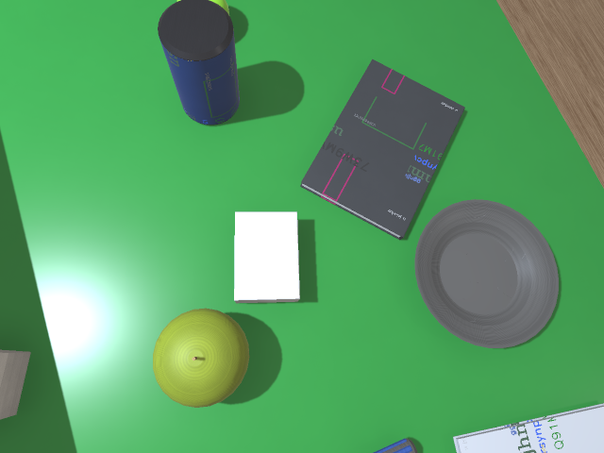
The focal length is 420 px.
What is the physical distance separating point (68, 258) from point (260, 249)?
19.7cm

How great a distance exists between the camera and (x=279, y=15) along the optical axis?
524mm

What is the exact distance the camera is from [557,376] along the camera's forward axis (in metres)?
0.439

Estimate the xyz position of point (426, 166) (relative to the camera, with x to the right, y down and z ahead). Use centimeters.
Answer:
(14.1, -6.8, 47.4)

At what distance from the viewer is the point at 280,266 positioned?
40.7 cm

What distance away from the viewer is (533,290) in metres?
0.449

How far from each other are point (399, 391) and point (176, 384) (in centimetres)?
22.0

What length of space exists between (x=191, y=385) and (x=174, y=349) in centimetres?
3.2

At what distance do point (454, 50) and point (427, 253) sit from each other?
0.277m

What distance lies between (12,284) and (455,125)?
19.92 inches

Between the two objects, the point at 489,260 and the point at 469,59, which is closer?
the point at 489,260

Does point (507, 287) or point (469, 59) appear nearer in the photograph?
point (507, 287)

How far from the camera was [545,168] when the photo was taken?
0.503 metres

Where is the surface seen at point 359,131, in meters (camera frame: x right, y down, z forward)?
(0.065, -0.109, 0.478)

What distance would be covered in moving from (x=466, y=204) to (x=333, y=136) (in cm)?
16.5

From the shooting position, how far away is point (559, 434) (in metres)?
0.414

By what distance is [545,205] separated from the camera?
0.490 meters

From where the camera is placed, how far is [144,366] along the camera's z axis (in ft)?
1.325

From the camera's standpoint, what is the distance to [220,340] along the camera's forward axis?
348mm

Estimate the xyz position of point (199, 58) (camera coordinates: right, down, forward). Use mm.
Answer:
(-89, -146, 362)
